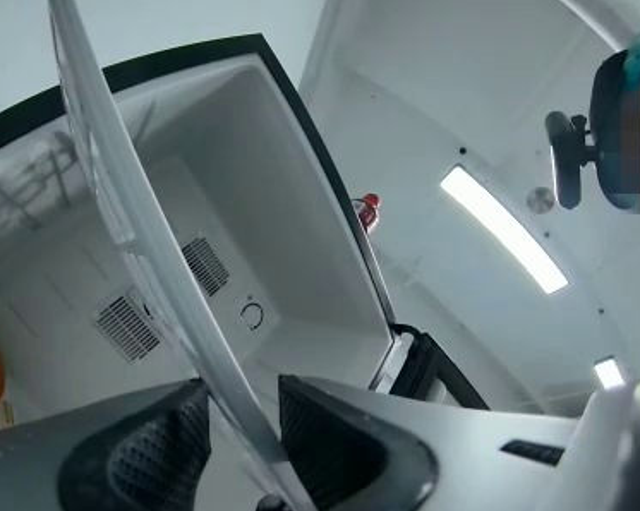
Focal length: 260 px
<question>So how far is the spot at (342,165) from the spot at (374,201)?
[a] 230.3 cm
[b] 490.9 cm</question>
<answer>[a]</answer>
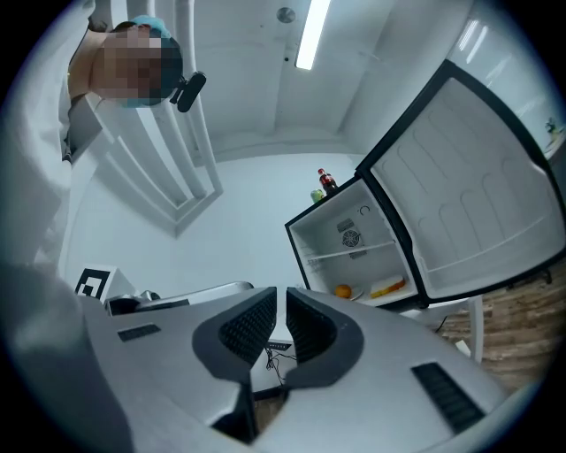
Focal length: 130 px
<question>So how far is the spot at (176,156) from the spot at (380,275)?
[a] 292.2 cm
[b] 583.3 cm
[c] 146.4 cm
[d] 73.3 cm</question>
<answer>[c]</answer>
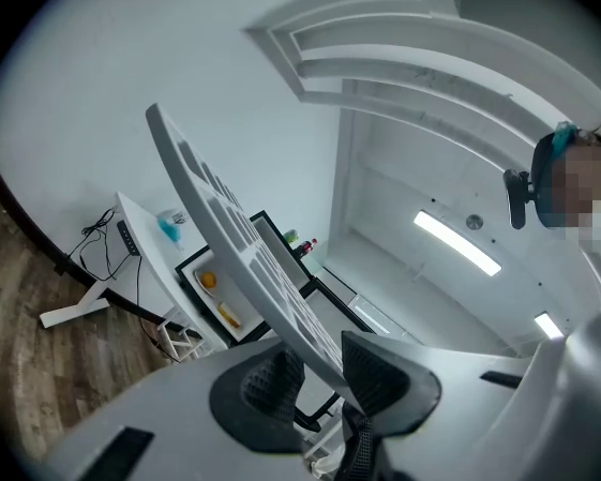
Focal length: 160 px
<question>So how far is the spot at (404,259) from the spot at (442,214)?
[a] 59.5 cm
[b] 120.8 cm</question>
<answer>[b]</answer>
